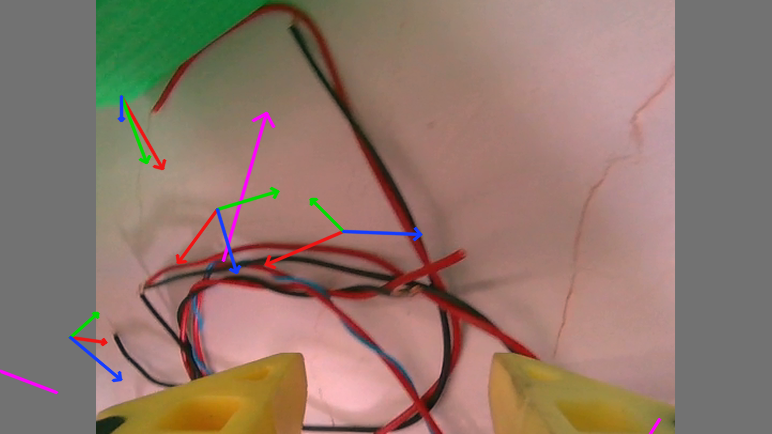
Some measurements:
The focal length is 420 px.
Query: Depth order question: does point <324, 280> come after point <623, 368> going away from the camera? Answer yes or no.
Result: yes
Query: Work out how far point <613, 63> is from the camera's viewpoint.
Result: 13.0 cm
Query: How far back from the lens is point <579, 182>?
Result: 14.0 cm
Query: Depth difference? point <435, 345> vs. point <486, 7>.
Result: 2.8 cm
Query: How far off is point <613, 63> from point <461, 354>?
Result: 11.9 cm
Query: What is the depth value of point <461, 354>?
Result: 17.1 cm
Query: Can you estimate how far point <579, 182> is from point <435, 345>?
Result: 8.7 cm
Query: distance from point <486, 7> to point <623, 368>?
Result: 13.3 cm
